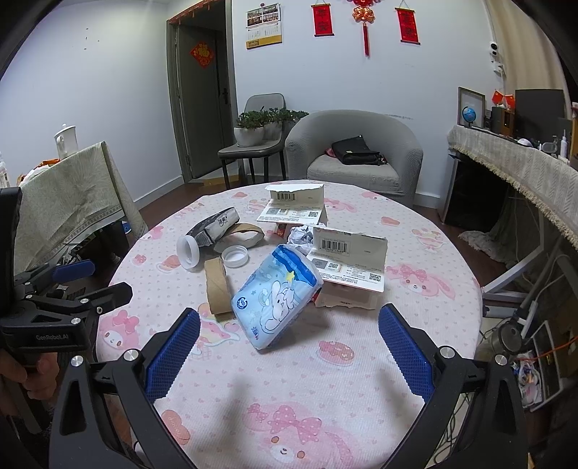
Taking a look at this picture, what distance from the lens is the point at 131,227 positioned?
67.5 cm

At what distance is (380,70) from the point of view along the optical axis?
1.097 meters

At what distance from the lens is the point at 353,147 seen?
126.1 centimetres

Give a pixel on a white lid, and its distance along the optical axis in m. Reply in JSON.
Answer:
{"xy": [234, 256], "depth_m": 0.266}

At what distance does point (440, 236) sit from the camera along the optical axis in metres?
0.278

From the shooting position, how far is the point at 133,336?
166 mm

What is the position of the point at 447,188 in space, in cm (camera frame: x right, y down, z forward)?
(108.2, -38.0, 120.3)

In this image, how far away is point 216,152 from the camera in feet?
8.566

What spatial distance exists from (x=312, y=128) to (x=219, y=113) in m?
1.919

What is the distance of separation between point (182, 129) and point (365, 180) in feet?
6.882

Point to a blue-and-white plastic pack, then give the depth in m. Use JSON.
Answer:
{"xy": [276, 295], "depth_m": 0.170}

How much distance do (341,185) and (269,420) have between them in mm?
426

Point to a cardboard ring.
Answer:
(216, 289)

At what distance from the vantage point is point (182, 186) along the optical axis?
2238mm

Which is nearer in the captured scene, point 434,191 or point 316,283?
point 316,283

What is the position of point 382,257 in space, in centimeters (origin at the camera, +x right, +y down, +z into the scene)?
(8.6, 1.3, 19.1)

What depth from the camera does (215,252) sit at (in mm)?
275

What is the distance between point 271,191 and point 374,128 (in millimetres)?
1332

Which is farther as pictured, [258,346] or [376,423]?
[258,346]

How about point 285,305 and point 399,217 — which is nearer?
point 285,305
